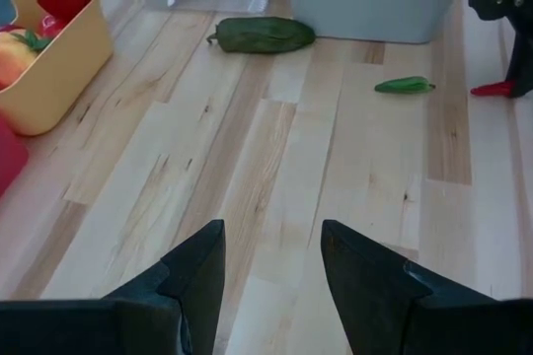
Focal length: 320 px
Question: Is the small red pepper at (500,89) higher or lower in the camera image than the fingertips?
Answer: The small red pepper at (500,89) is higher in the camera image.

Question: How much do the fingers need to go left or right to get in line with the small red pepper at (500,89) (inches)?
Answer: Relative to the jaws, the side-to-side position of the small red pepper at (500,89) is 10.2 inches to the right.

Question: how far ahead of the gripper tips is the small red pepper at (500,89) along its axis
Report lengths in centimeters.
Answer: For the fingertips to be even with the small red pepper at (500,89), the arm must advance 24.9 centimeters.

